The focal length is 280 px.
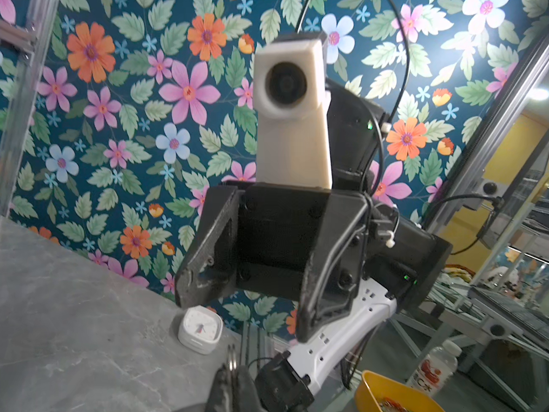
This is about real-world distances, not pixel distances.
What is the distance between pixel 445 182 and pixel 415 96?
0.662ft

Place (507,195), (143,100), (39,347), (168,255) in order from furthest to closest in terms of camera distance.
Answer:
(168,255) > (143,100) > (507,195) > (39,347)

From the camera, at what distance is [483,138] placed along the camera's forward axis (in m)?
0.701

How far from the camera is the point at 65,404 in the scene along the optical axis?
0.349m

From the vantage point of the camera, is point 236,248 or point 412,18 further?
point 412,18

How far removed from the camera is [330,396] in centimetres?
67.1

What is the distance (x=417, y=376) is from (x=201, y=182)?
77.6 cm

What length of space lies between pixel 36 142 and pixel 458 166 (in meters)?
1.025

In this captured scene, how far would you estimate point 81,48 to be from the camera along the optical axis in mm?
625

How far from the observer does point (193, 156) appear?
2.254 ft

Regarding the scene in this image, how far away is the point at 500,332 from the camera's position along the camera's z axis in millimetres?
717

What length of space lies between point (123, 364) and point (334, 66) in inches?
27.91

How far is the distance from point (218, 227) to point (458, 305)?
0.803 metres

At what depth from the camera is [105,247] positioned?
28.02 inches

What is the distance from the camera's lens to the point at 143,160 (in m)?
0.680

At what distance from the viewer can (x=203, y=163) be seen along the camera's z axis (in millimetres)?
691

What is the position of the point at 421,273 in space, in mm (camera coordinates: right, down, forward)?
(223, 101, 473)

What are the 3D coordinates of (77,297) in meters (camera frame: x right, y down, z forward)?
(-0.409, 0.177, 0.526)

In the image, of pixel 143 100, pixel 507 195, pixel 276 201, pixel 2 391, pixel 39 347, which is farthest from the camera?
pixel 143 100

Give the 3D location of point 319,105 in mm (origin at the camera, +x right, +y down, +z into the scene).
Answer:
(23, -52, 166)

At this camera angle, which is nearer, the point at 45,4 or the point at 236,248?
the point at 236,248

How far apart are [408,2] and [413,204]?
40.6 centimetres

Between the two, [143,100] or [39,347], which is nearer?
[39,347]
